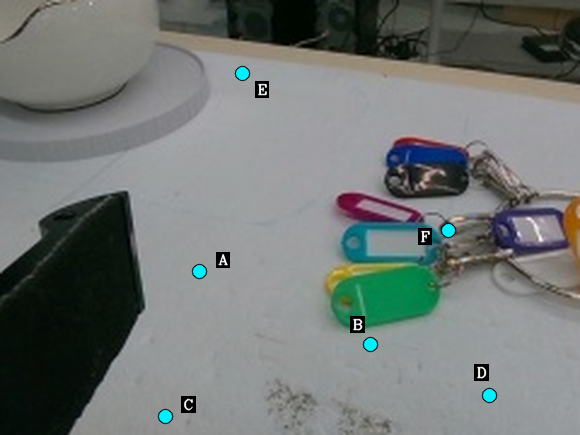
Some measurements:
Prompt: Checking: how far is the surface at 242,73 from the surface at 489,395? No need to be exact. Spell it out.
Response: thirty-one centimetres

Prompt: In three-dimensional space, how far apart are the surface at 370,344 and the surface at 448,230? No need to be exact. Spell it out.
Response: eight centimetres

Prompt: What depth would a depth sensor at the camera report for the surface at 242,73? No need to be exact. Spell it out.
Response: forty-two centimetres

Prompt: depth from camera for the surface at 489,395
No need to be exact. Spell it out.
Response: nineteen centimetres

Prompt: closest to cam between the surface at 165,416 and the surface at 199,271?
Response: the surface at 165,416

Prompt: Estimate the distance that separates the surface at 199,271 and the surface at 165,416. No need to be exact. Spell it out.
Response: seven centimetres

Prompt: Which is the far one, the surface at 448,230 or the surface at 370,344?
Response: the surface at 448,230

